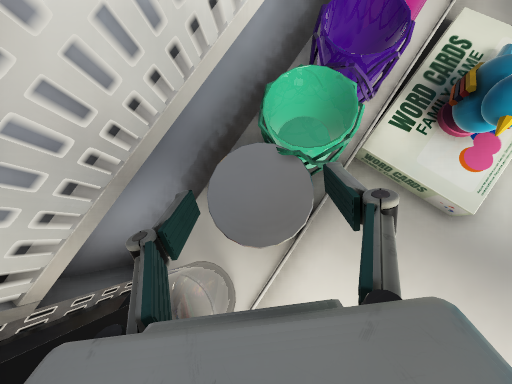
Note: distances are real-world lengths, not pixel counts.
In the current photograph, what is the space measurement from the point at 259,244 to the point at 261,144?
86mm

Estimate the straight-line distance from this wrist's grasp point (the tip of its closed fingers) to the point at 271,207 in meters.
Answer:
0.017

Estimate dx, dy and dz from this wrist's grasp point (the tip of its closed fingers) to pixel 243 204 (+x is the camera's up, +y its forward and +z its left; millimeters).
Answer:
(-7, 12, 12)

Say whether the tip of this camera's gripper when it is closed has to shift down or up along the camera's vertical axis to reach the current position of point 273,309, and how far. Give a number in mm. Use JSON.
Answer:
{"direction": "down", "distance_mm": 28}

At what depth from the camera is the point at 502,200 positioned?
0.823 feet

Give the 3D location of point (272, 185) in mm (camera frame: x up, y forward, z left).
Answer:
(5, 184, -14)

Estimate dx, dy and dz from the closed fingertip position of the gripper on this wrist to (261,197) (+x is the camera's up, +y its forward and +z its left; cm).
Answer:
(-0.1, 1.1, -0.3)

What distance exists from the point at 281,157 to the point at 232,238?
8.0cm

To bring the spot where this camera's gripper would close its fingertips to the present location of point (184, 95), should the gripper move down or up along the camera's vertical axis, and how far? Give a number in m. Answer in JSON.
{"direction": "up", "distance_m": 0.069}

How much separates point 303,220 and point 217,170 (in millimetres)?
85

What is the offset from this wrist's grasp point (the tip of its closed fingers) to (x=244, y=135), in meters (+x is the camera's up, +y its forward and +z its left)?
(0.073, 0.098, 0.016)

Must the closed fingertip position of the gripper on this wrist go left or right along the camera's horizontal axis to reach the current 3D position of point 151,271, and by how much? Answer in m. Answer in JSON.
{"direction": "left", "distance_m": 0.050}

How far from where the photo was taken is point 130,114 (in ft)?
0.403

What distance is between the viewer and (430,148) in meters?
0.241

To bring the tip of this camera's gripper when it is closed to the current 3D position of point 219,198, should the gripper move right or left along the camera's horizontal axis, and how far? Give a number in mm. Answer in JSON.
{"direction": "left", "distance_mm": 33}

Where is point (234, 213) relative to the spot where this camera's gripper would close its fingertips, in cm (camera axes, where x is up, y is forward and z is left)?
(-1.5, 1.2, 2.0)

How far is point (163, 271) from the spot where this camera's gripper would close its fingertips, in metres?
0.084

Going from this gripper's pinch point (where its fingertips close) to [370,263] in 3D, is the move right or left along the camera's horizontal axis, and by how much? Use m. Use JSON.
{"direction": "right", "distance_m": 0.039}

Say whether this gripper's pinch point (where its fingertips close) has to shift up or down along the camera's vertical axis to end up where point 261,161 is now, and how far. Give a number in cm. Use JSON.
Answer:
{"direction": "up", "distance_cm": 3.0}

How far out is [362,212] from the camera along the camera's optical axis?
0.130m
